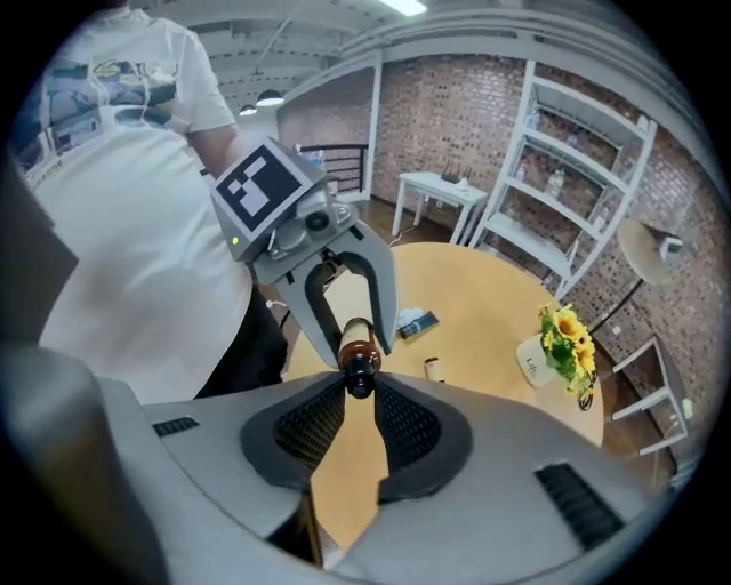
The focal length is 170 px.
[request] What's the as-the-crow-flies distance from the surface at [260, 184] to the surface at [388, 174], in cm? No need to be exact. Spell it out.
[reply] three hundred nineteen centimetres
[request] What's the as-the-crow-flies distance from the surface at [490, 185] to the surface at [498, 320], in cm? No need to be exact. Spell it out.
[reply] two hundred seven centimetres
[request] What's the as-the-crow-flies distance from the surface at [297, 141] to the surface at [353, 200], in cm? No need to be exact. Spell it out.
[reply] three hundred fifty-eight centimetres
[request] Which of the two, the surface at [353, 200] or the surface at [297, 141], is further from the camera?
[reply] the surface at [297, 141]
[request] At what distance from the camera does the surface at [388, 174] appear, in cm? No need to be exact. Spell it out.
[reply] two hundred sixty-five centimetres
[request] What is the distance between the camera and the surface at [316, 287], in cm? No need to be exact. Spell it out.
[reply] sixteen centimetres
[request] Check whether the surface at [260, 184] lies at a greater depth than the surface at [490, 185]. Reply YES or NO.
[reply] NO
